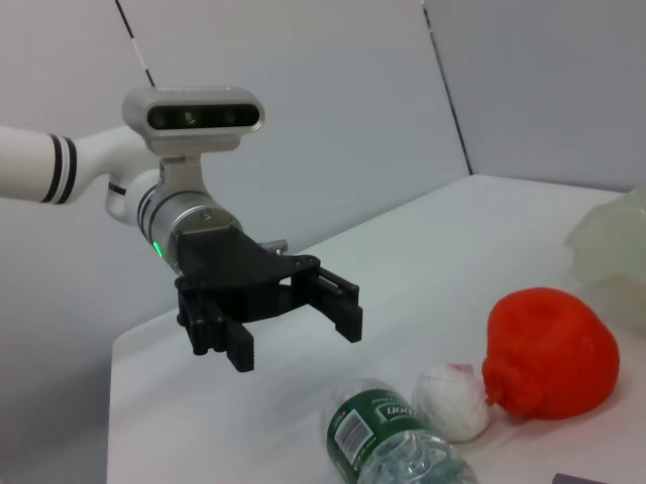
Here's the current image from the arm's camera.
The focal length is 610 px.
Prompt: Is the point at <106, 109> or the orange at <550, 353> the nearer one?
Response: orange at <550, 353>

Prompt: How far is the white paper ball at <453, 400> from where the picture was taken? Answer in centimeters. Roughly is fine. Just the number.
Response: 39

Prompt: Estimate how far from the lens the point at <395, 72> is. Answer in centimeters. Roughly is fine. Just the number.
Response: 91

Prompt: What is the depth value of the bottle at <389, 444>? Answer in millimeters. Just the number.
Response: 328

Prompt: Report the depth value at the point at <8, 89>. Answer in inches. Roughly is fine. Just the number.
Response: 30

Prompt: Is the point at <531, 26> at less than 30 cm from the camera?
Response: no

